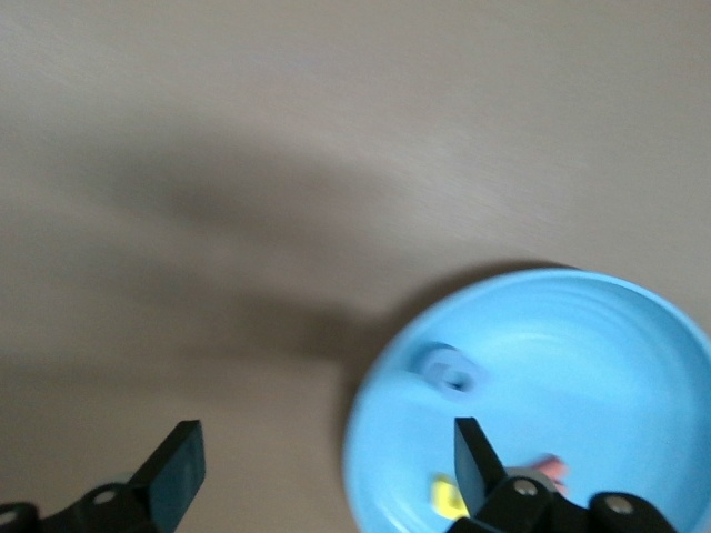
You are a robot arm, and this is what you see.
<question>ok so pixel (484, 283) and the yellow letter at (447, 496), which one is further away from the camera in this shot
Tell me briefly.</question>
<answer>Probably the yellow letter at (447, 496).</answer>
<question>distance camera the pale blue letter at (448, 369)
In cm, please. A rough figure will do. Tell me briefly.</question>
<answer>Maybe 22 cm.</answer>
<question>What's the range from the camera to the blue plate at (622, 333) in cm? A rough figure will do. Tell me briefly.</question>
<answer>Roughly 22 cm from the viewpoint.</answer>
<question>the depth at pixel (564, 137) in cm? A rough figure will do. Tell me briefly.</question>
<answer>Somewhere near 21 cm.</answer>
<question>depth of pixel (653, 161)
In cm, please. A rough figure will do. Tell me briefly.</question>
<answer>Pixel (653, 161) sits about 21 cm away.</answer>
